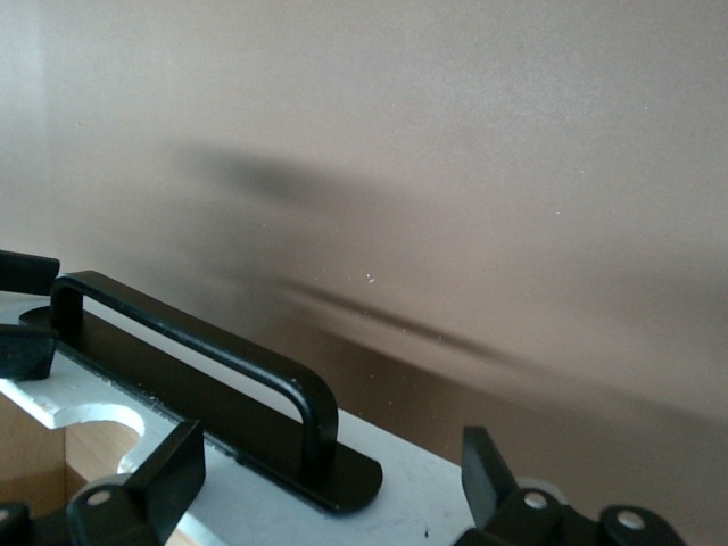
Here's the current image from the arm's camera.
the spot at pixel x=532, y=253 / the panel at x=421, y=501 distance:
148 mm
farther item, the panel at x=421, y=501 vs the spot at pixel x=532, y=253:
The spot at pixel x=532, y=253
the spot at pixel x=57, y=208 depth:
475 mm
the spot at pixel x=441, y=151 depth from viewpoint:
256 mm
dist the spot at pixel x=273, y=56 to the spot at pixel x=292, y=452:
260 mm
